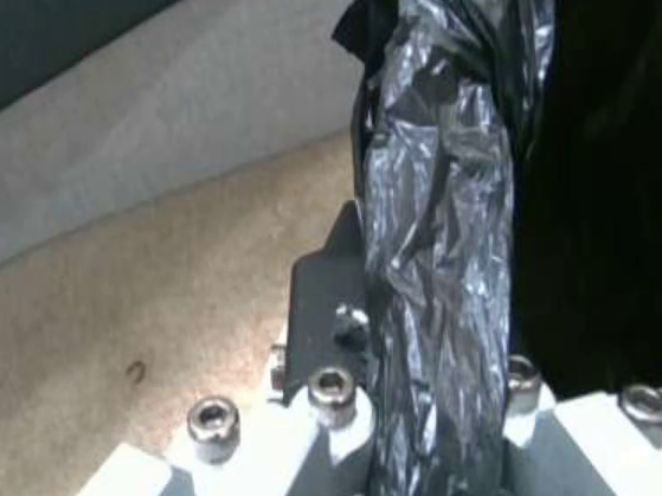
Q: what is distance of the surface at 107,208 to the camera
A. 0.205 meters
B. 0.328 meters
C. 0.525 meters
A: C.
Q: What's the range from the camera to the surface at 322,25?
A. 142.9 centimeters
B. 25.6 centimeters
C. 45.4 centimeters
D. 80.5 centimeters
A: C.
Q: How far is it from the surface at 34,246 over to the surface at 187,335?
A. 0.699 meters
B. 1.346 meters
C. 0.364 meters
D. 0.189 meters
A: D.
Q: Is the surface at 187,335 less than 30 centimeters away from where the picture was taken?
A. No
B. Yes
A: A.
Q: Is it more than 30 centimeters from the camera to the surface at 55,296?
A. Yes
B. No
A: A.
